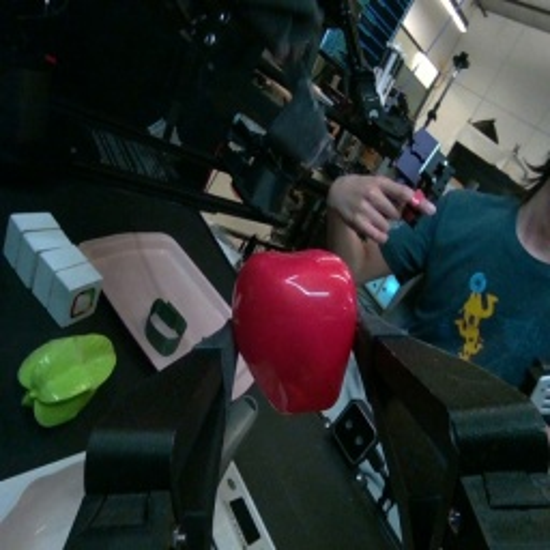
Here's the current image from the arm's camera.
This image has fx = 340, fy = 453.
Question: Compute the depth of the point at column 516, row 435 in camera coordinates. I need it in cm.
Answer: It's about 7.0 centimeters away.

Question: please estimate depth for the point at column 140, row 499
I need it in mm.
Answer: I'd estimate 69 millimeters.

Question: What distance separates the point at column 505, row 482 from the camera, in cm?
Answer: I'd say 6.9 centimeters.

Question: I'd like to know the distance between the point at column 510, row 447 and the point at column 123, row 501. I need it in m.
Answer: Best guess: 0.081 meters.

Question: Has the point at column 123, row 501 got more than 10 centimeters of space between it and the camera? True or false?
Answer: False.

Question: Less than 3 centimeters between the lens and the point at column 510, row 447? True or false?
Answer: False.

